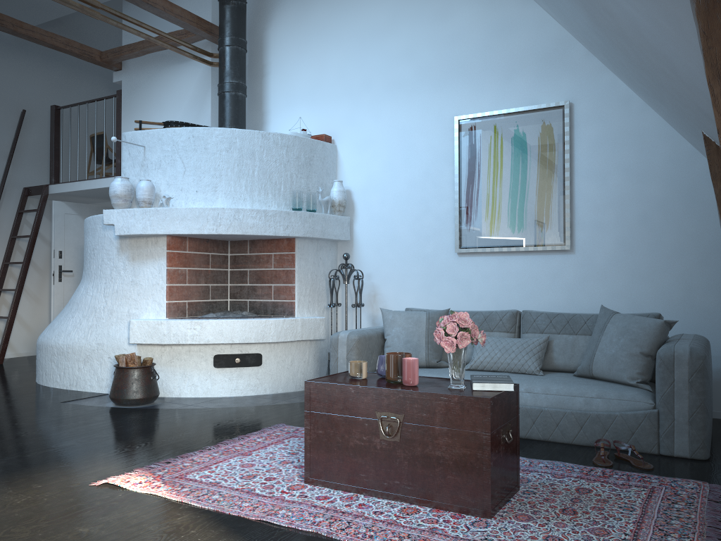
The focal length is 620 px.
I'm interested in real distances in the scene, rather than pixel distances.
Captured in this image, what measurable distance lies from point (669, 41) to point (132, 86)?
20.3 ft

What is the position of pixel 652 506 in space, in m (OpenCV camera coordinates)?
(1.25, 1.01, 2.67)

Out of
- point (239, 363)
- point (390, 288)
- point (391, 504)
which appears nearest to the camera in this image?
point (391, 504)

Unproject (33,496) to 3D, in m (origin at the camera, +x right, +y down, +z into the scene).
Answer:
(-1.46, 1.01, 2.79)

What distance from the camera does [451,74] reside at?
18.0 ft

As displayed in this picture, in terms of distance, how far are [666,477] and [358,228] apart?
3.55 metres

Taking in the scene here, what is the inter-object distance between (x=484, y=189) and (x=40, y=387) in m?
4.42

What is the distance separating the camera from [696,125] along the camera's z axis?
375 centimetres

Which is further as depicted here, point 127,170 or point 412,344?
point 127,170

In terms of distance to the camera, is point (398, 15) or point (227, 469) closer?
point (227, 469)

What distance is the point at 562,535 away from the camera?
236cm

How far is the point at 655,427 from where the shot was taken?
137 inches

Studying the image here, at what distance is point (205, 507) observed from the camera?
105 inches

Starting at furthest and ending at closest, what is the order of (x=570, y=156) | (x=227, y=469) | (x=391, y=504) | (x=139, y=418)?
(x=570, y=156) > (x=139, y=418) > (x=227, y=469) > (x=391, y=504)

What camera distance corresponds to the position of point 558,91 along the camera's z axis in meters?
5.04

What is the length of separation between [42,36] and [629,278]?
618cm

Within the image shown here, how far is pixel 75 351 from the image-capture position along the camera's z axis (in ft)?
18.4

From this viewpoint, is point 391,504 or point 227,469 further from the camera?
point 227,469

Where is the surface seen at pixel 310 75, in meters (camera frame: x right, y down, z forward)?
(-0.50, -1.95, 6.25)

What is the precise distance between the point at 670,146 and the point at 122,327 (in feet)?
15.3

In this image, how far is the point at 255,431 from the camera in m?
4.04

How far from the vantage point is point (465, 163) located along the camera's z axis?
5.38m

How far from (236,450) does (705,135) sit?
3.31 m
